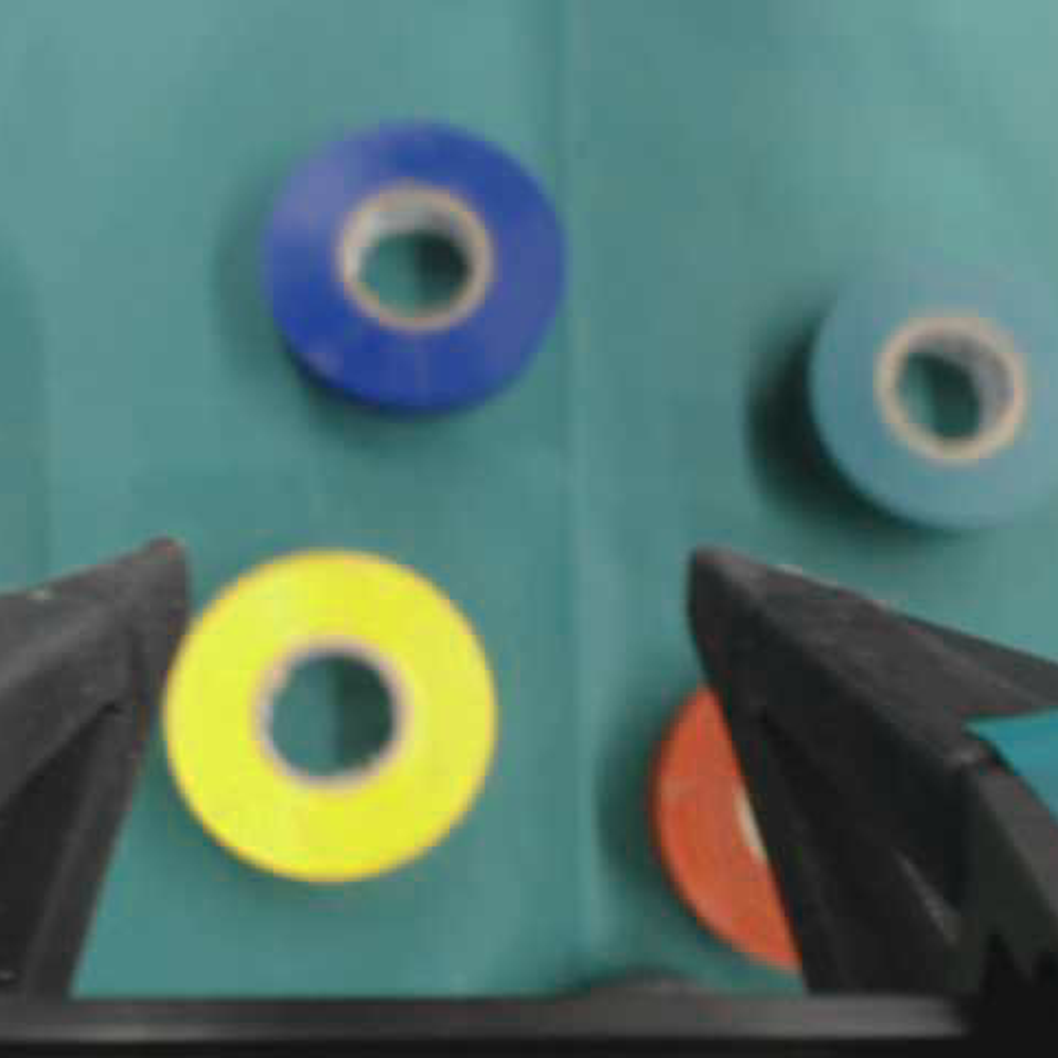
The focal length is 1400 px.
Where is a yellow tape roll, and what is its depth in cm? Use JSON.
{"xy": [314, 605], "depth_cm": 32.7}
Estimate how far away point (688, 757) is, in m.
0.325
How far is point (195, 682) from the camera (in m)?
0.322
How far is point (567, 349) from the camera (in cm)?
36.3
